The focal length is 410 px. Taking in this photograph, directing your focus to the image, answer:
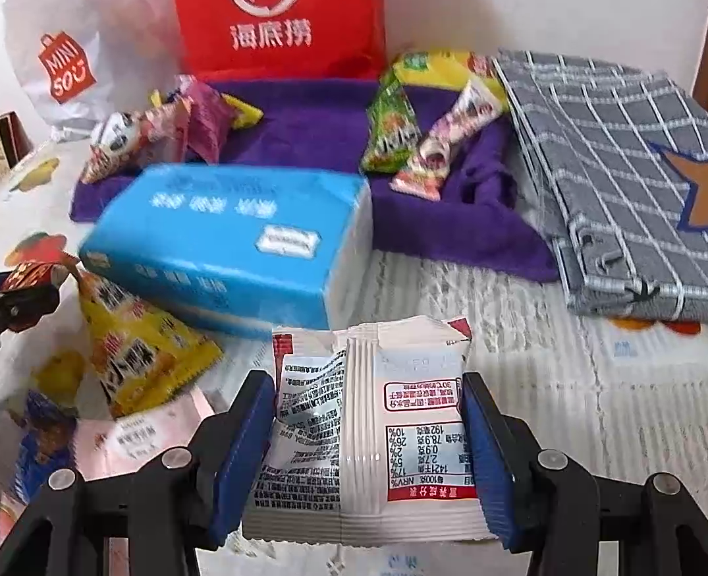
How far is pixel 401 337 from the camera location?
13.4 cm

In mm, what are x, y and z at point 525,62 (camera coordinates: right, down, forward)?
(189, -250, 370)

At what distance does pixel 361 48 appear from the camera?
360 millimetres

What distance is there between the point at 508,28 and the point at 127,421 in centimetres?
55.2

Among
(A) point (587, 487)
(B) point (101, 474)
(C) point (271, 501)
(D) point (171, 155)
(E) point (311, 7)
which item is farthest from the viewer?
(E) point (311, 7)

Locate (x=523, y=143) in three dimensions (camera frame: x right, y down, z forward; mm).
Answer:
(155, -132, 331)

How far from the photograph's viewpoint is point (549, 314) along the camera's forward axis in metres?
0.218

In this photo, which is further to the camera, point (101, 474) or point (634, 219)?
point (634, 219)

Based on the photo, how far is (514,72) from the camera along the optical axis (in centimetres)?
32.6

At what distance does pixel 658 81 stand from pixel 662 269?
0.287 metres

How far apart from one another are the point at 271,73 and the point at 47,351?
35.5 cm

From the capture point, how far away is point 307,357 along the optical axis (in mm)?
128

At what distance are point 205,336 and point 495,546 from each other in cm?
18.2

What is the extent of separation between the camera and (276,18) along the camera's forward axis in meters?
0.349

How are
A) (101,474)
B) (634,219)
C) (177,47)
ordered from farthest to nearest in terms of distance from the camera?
(177,47), (634,219), (101,474)

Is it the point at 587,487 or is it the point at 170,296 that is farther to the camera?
the point at 170,296

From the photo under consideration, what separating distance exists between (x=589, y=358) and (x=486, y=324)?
63mm

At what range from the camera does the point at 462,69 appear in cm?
38.5

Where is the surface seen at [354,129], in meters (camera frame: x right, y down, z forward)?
(-0.001, -0.150, 0.365)

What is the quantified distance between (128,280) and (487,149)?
0.253 metres

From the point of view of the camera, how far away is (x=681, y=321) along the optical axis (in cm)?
20.3

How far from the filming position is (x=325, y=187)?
20.6cm

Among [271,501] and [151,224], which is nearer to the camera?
[271,501]
